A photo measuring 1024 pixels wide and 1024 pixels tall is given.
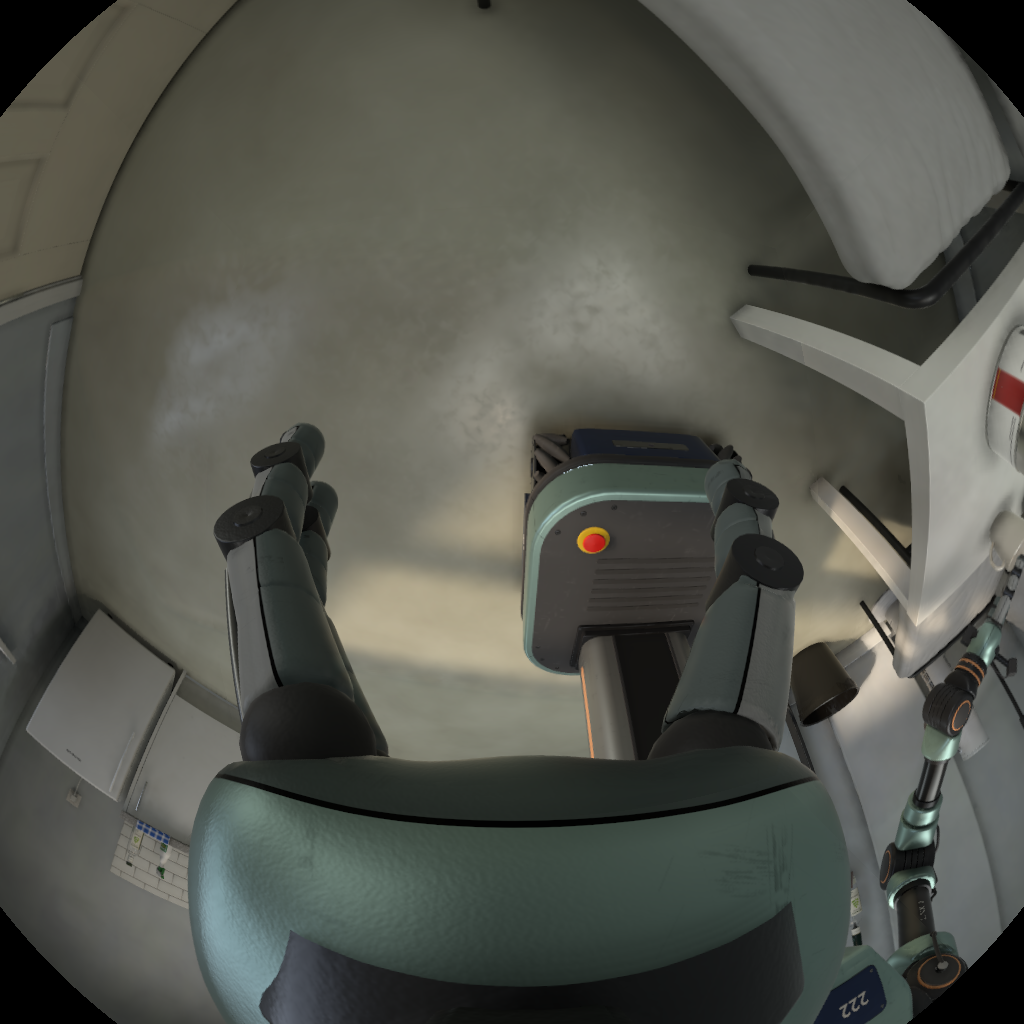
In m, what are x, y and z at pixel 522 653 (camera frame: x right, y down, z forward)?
(0.032, 0.430, 1.130)

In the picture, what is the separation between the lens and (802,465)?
0.752m

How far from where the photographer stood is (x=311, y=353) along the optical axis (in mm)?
629

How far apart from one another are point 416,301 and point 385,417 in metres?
0.231

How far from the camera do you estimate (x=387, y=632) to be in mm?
1085

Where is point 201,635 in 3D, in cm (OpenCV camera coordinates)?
(-128.4, 51.1, 119.6)

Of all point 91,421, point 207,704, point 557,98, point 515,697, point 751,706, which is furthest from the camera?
point 207,704

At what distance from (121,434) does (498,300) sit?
1097 mm

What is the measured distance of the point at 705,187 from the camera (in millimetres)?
446

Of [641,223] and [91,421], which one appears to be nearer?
[641,223]

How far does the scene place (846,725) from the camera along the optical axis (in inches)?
41.12

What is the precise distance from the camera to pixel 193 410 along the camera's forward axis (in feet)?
2.216

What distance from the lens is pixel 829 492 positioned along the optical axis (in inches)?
28.49

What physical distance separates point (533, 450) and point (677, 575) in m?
0.326

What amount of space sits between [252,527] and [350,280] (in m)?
0.677

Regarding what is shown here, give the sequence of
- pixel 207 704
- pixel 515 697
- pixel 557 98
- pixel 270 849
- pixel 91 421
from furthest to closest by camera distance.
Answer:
pixel 207 704 → pixel 515 697 → pixel 91 421 → pixel 557 98 → pixel 270 849

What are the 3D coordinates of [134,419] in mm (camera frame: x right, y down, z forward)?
(-1008, -247, 670)

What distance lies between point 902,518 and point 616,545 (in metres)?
1.191

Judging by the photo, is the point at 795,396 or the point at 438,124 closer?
the point at 438,124

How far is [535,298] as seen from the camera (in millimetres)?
586

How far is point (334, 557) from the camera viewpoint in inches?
36.10

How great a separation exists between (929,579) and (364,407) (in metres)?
1.057
